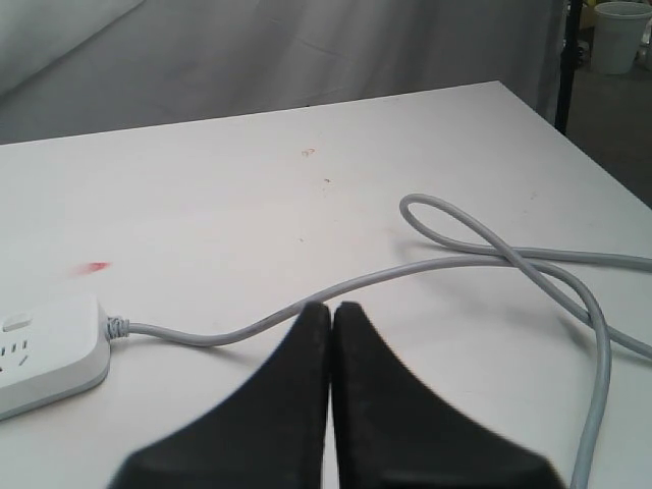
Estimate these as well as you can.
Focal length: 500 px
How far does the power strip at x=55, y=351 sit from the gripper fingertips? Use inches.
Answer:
10.3
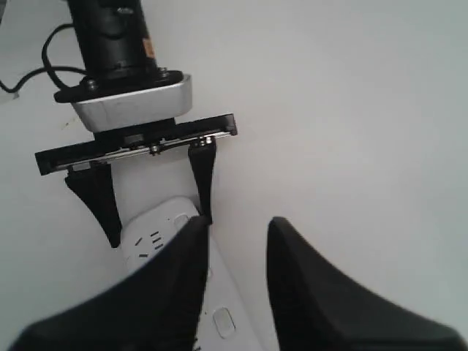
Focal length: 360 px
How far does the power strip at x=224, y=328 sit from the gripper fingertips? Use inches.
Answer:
6.5
